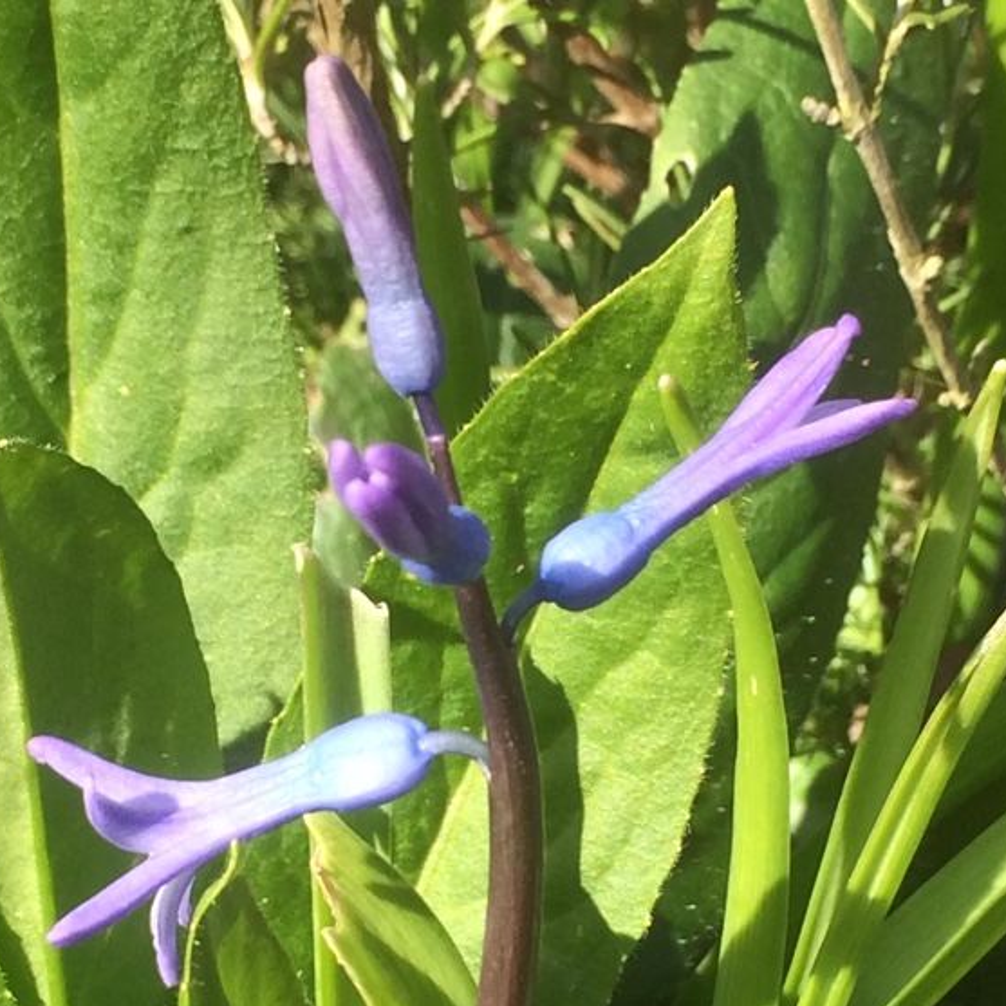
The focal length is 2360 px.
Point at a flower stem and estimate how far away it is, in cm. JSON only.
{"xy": [492, 1005], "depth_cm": 15.5}
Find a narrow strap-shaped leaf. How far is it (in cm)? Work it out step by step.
Location: (907, 667)
Edge pixels: (793, 992), (1005, 369)
Size in pixels = sqrt((1005 - 793)**2 + (992 - 369)**2) = 658 px
Physical size ~ 5.7 cm
Depth = focal length * physical size / size in pixels = 2360 * 5.7 / 658 = 20.4 cm
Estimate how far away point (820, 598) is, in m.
0.242
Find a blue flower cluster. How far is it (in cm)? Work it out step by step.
Location: (419, 548)
Edge pixels: (58, 945), (846, 316)
Size in pixels = sqrt((846 - 58)**2 + (945 - 316)**2) = 1008 px
Physical size ~ 6.3 cm
Depth = focal length * physical size / size in pixels = 2360 * 6.3 / 1008 = 14.8 cm
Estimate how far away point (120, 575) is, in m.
0.195
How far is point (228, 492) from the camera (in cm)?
21.6
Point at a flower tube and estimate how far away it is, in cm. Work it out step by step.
Location: (230, 811)
Edge pixels: (49, 934), (475, 739)
Size in pixels = sqrt((475 - 49)**2 + (934 - 739)**2) = 469 px
Physical size ~ 3.0 cm
Depth = focal length * physical size / size in pixels = 2360 * 3.0 / 469 = 15.1 cm
